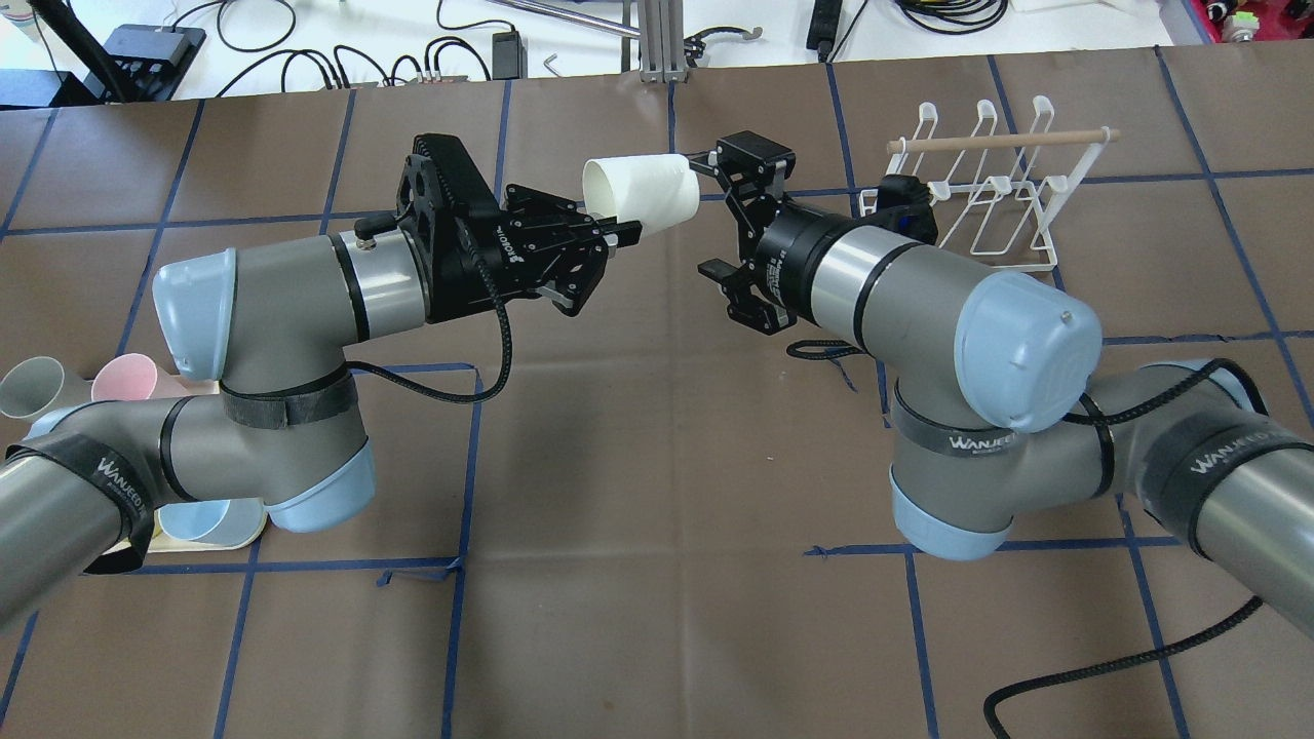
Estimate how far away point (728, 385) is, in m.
0.866
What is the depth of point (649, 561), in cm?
78.3
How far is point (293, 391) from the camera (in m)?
0.456
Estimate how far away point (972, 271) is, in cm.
38.7
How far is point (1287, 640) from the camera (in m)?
0.721
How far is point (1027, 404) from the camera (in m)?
0.360
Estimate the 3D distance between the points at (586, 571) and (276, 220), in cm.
66.8
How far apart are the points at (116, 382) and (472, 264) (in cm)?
62.4
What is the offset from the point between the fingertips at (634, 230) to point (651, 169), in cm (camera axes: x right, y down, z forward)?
1.4, -4.9, -0.4
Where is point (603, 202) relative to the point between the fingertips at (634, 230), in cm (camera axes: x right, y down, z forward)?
-3.0, -3.4, 4.7
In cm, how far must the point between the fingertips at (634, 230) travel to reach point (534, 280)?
11.4
